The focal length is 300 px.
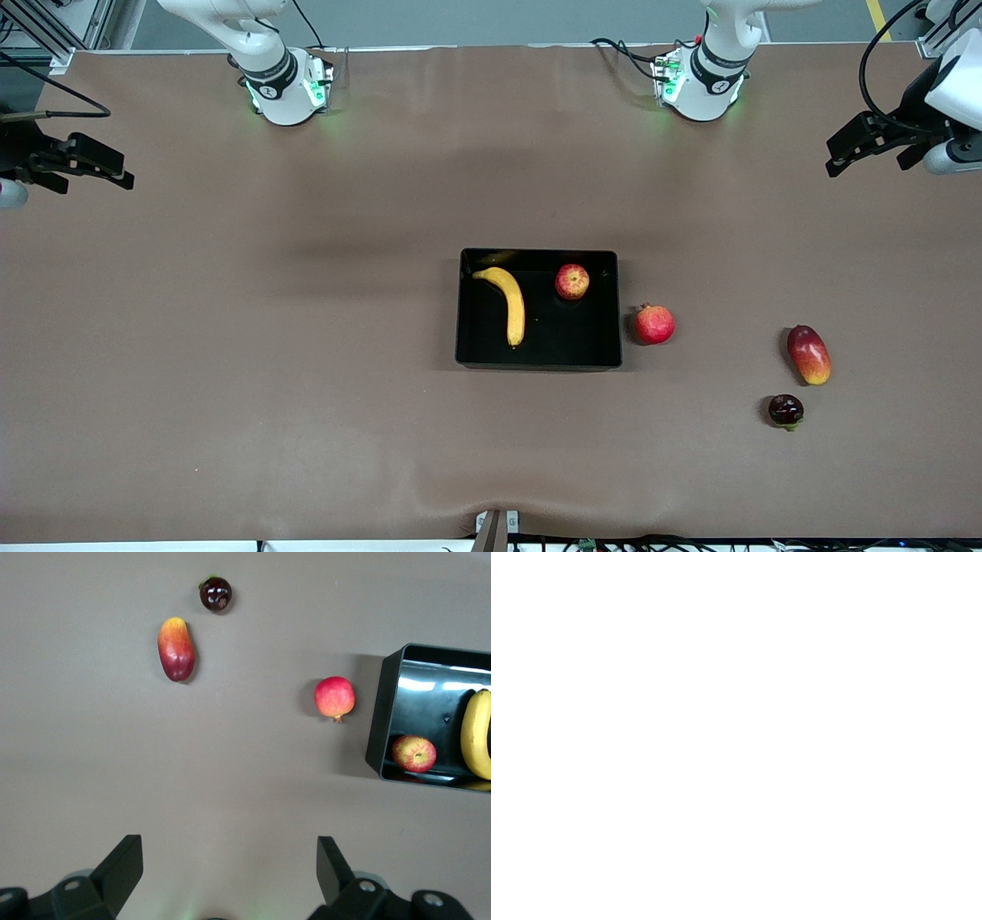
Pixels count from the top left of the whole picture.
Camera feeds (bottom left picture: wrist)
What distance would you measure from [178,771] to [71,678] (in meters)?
0.301

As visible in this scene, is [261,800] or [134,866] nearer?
[134,866]

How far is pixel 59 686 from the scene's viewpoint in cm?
62.7

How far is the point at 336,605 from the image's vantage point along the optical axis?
1.920 feet

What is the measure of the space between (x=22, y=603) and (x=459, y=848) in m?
1.069

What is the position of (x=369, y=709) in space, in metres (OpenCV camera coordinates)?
(0.253, -0.062, 0.615)

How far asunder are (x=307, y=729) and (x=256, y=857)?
30.9cm

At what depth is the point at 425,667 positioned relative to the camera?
59.6 cm

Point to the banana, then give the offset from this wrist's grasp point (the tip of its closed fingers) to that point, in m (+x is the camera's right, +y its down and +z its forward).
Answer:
[475,736], offset (0.450, -0.069, 0.406)

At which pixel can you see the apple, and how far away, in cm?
(414, 754), 55.7 cm

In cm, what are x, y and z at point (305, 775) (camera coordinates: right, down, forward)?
(12.2, 7.8, 63.9)

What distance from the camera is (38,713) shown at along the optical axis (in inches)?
25.10

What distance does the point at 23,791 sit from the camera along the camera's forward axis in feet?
2.184

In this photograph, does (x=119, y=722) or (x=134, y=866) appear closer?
(x=134, y=866)

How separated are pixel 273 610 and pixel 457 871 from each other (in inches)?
27.47

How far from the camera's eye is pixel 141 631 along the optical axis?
605mm

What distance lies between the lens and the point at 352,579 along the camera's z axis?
576mm

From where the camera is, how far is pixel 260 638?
60.0 cm

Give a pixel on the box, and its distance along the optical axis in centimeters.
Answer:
(380, 729), 55.6 centimeters

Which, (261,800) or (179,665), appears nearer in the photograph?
(179,665)
